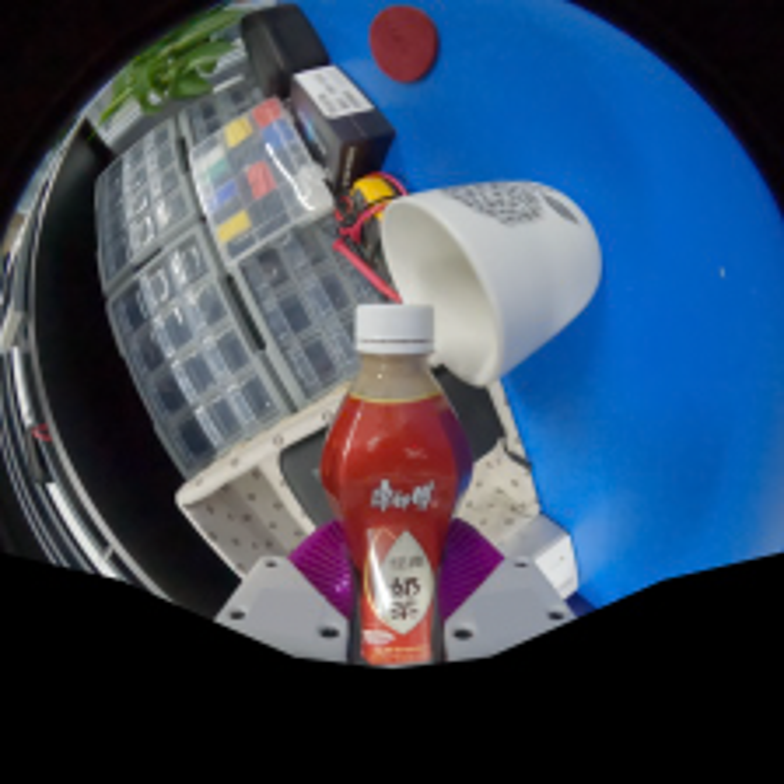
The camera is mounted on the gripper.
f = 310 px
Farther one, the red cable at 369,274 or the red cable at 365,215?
red cable at 369,274

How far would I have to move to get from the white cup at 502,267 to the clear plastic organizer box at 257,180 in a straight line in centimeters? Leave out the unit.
30

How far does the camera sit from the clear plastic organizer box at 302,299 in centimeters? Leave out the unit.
33

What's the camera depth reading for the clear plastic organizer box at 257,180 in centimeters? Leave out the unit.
24

